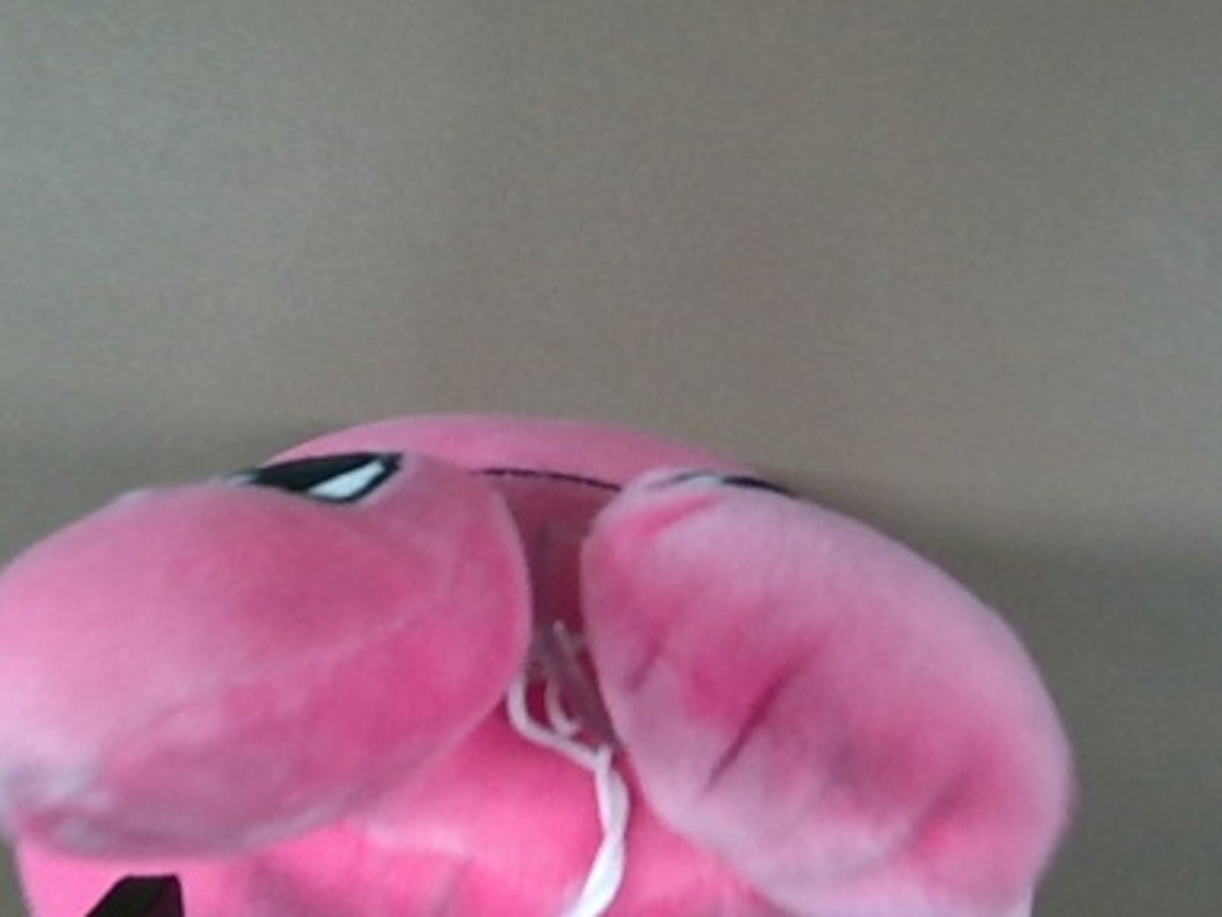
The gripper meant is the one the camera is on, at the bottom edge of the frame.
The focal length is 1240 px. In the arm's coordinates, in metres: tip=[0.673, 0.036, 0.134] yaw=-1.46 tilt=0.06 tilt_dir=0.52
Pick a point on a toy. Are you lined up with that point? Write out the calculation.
Toy: at (564, 772)
Going straight down, the gripper lands at: (575, 837)
Offset right in the picture ~ -0.002 m
Offset up in the picture ~ 0.010 m
Picture right, in the arm's axes = (cos(yaw), sin(yaw)) = (cos(-1.46), sin(-1.46)) = (0.111, -0.994)
Picture up, in the arm's axes = (-sin(yaw), cos(yaw)) = (0.994, 0.111)
Move = offset right * picture right + offset up * picture up = -0.002 * (0.111, -0.994) + 0.010 * (0.994, 0.111) = (0.010, 0.003) m
Goal = tip + move = (0.673, 0.036) + (0.010, 0.003) = (0.683, 0.039) m
Length of the move = sqrt(0.010**2 + 0.003**2) = 0.010 m
Lined up (within 0.02 m)? 0.010 < 0.02, so yes
